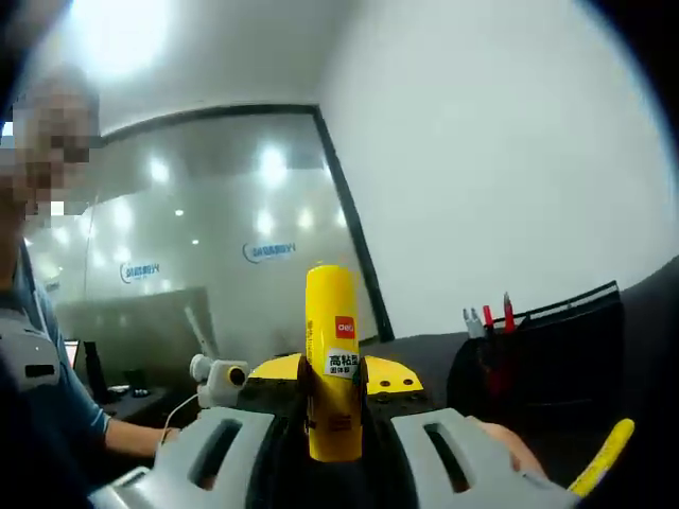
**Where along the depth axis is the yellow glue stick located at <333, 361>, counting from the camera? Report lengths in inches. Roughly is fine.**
4 in

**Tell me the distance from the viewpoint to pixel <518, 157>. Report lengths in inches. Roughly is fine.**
15 in

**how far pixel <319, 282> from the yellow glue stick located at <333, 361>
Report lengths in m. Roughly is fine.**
0.04 m

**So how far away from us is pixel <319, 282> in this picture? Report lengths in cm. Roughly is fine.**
12 cm

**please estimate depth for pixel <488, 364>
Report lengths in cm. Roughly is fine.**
21 cm

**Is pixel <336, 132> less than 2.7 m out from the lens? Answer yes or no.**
yes

